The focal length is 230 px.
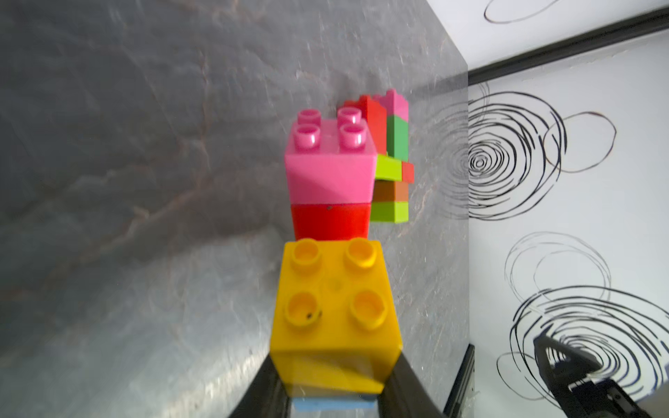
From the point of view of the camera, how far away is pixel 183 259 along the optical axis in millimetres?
117

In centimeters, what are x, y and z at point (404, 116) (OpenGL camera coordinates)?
(7.2, 8.8, -23.7)

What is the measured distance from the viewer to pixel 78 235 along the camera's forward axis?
0.294 feet

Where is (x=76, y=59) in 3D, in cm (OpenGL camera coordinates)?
(-9.6, 5.3, -8.8)

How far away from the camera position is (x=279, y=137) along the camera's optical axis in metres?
0.160

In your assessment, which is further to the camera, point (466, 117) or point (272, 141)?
point (466, 117)

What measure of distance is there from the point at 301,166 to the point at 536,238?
741 mm

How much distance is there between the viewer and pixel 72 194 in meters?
0.088

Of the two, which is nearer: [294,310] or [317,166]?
[294,310]

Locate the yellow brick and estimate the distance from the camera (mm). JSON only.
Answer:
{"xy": [335, 300], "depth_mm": 69}

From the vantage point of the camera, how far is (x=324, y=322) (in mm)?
64

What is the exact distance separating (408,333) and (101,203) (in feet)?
1.170

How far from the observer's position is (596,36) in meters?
0.487

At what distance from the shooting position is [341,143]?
0.091 m

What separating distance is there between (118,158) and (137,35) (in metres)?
0.051

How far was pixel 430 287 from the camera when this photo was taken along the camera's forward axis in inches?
15.88

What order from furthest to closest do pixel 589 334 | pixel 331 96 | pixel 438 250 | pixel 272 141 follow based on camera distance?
pixel 589 334
pixel 438 250
pixel 331 96
pixel 272 141

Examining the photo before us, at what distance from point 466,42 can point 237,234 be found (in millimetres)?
602
